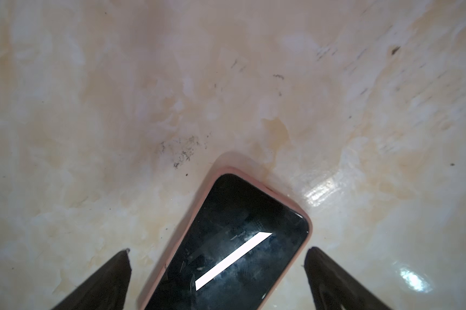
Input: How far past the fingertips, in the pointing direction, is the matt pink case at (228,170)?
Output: 1.9 inches more.
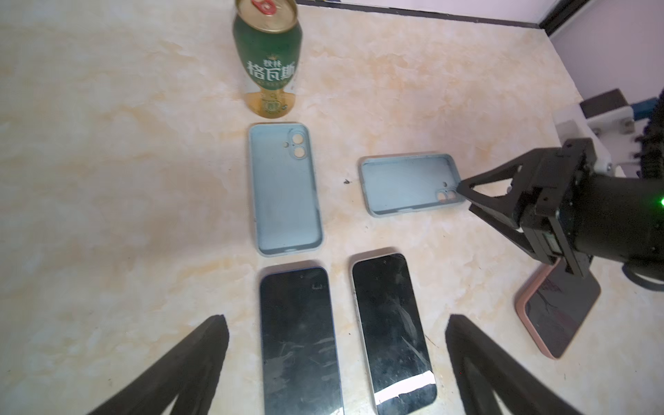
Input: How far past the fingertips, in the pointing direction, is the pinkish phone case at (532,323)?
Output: 5.1 inches more.
